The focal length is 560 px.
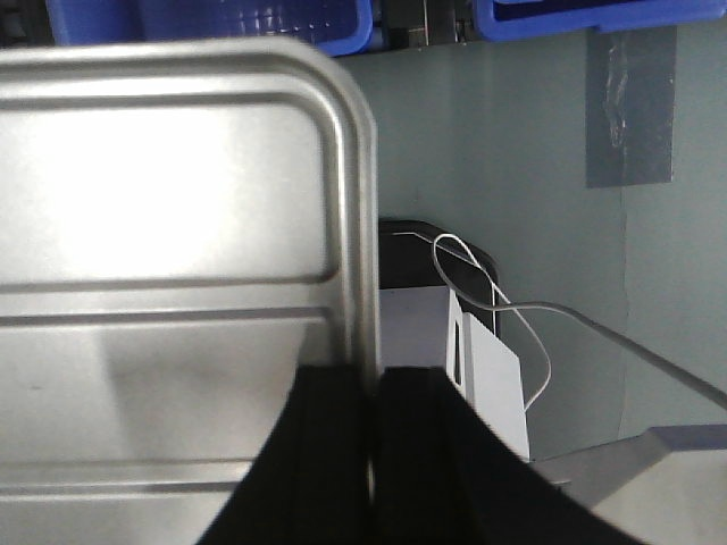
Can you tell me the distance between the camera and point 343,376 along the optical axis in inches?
4.42

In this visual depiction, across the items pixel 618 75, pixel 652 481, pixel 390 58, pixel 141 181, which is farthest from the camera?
pixel 390 58

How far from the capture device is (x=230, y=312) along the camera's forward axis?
126 mm

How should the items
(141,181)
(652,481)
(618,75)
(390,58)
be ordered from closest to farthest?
(141,181)
(652,481)
(618,75)
(390,58)

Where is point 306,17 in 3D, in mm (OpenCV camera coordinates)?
(-96, -400, 954)

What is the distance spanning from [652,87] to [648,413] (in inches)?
27.20

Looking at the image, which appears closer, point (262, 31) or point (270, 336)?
point (270, 336)

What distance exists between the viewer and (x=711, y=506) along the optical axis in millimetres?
329

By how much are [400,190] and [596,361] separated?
0.532 metres

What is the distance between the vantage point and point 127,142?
0.112 metres

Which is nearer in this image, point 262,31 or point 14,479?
point 14,479

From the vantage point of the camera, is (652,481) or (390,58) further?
(390,58)

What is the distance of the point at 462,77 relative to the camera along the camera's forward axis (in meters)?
0.934

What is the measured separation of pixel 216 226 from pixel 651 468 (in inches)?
12.79

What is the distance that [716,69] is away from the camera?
0.878 m

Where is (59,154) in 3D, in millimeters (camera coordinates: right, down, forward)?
(-61, -20, 113)

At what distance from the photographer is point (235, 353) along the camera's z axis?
5.10 inches

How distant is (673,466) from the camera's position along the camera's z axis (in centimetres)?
33.0

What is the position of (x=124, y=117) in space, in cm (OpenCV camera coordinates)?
(-4.7, -2.7, 11.1)

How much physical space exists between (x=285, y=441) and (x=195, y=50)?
76mm

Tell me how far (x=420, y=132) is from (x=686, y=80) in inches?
16.96

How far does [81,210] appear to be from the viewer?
118 mm
